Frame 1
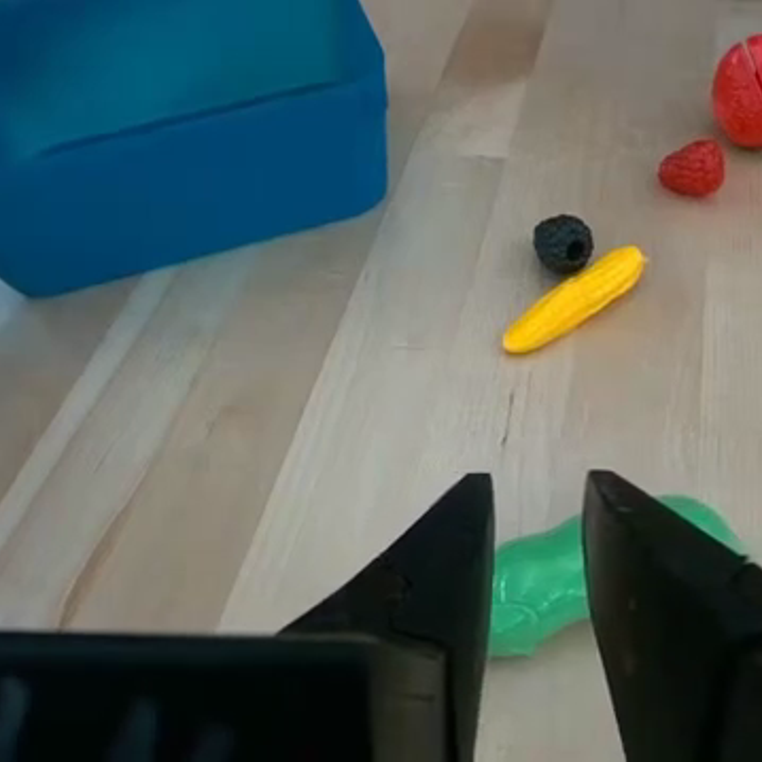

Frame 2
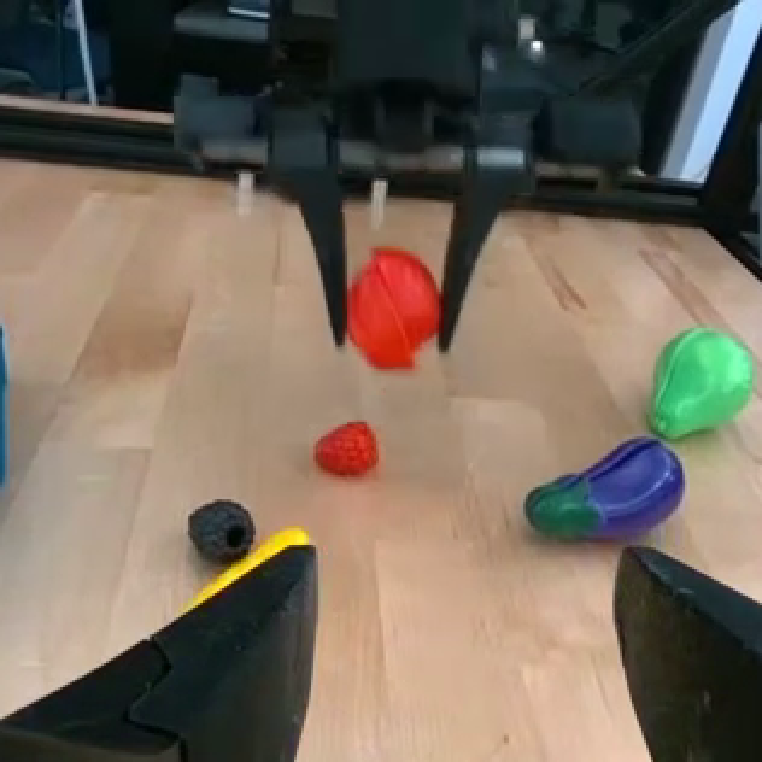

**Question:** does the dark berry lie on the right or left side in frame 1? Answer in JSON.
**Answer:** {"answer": "right"}

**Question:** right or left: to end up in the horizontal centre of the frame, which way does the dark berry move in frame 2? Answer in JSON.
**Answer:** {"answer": "right"}

